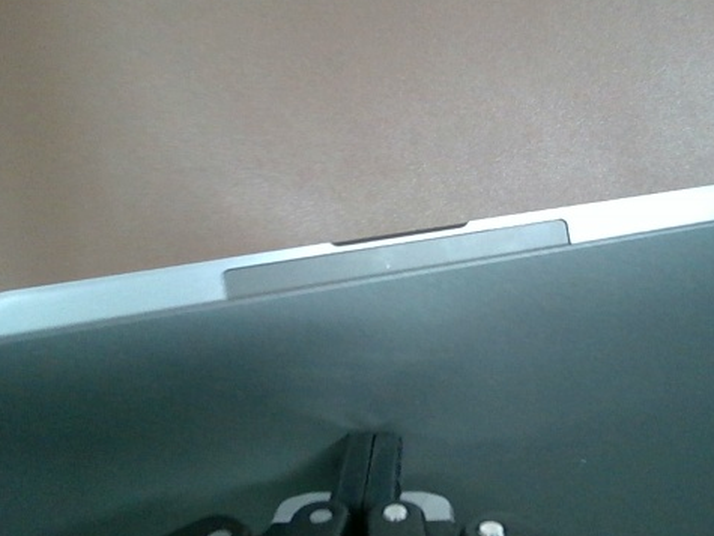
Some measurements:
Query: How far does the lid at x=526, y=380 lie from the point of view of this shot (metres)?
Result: 0.156
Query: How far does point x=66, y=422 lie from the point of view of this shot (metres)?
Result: 0.155
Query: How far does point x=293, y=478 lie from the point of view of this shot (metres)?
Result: 0.159
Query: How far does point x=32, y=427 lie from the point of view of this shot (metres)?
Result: 0.154
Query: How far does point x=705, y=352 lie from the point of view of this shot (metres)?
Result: 0.157
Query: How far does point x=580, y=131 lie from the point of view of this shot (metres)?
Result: 0.234
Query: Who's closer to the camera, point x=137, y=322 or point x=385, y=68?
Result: point x=137, y=322
